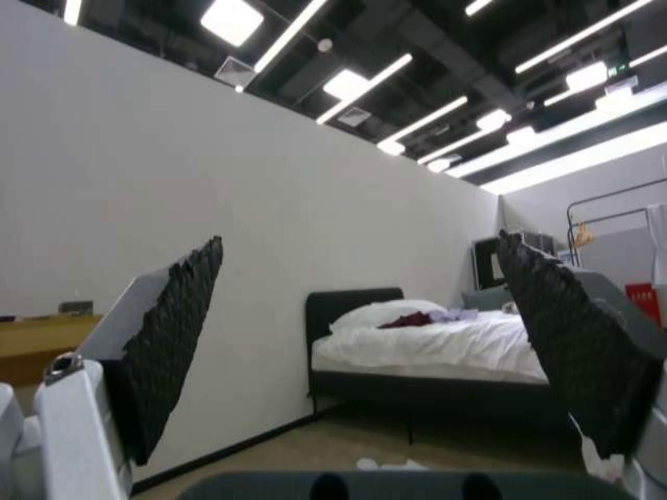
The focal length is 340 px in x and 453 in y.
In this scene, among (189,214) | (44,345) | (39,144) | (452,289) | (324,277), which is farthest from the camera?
(452,289)

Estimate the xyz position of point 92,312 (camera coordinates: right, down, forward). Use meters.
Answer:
(-1.253, 0.241, 1.755)

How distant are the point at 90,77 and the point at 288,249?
1566 millimetres

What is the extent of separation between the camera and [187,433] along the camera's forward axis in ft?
7.023

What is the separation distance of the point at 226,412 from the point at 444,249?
329.3 cm

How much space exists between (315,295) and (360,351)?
656 millimetres

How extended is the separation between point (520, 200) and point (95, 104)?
6.088m

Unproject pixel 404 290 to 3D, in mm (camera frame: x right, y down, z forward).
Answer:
(802, 345, 3878)

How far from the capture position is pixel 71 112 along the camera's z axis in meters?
1.953

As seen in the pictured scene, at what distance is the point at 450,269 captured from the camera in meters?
4.650

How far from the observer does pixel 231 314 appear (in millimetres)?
2446

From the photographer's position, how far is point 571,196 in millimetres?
5316

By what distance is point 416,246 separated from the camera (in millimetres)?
4148

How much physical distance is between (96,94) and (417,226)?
3.324 m

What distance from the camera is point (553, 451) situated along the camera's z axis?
178.1cm

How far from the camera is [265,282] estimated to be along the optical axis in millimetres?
2662

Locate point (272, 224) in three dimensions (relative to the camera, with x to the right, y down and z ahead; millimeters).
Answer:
(-506, -157, 2770)

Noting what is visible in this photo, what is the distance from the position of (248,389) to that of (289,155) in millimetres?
1494

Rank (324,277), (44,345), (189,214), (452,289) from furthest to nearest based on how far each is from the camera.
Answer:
1. (452,289)
2. (324,277)
3. (189,214)
4. (44,345)

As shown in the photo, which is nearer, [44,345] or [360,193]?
[44,345]

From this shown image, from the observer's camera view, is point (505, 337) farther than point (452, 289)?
No

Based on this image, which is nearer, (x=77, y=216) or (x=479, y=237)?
(x=77, y=216)

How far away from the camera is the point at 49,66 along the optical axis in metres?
1.924
